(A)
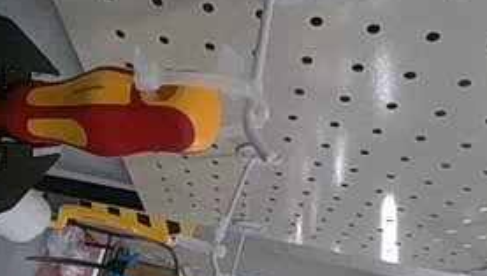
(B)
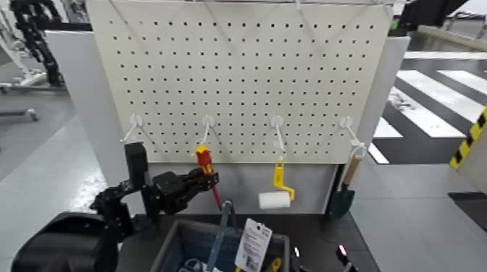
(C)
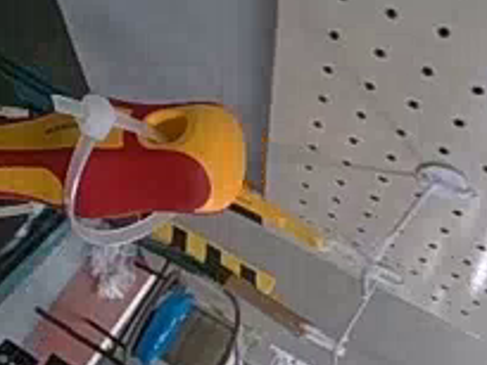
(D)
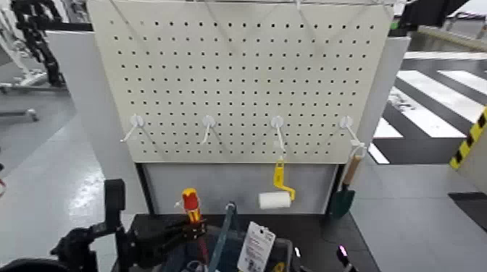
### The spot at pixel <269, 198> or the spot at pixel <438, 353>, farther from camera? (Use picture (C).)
spot at pixel <438, 353>

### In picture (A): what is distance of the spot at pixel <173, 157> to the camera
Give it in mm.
355

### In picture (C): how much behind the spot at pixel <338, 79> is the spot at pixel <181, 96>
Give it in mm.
177

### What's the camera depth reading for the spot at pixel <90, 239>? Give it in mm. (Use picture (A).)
2466

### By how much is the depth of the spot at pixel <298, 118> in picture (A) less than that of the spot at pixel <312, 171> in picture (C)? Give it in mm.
160

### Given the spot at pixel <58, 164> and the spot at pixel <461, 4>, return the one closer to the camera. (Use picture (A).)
spot at pixel <461, 4>

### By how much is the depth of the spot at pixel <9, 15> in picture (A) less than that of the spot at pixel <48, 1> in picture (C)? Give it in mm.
223

